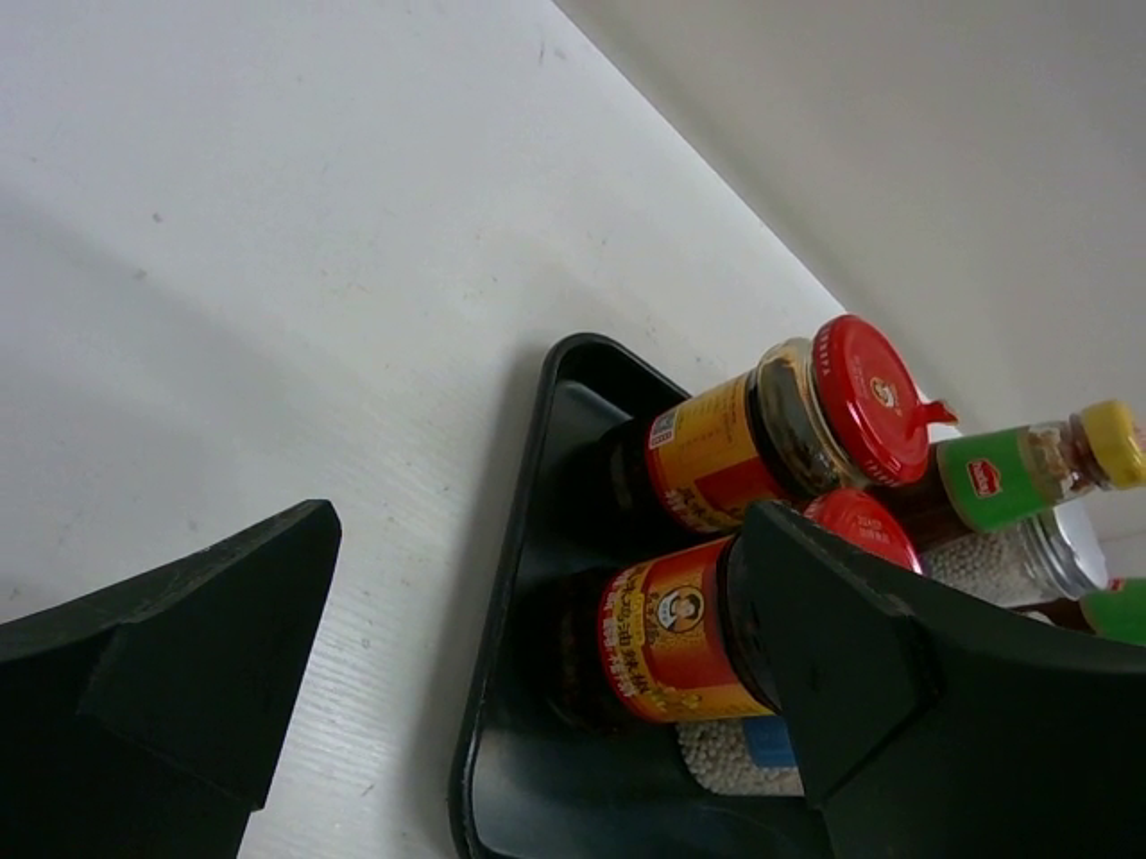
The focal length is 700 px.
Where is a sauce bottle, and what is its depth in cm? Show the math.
Position in the image: (989, 482)
Endpoints: (999, 432), (1025, 517)
Apparent span = √((1025 - 999)² + (517 - 432)²) = 89 px
Real span ≈ 3.5 cm
Distance from the camera = focal length · real span / apparent span = 700 · 3.5 / 89 = 27.5 cm
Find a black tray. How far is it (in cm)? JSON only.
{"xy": [539, 788], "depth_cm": 25.9}
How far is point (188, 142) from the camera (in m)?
0.26
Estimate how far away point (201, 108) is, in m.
0.27
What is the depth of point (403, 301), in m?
0.30
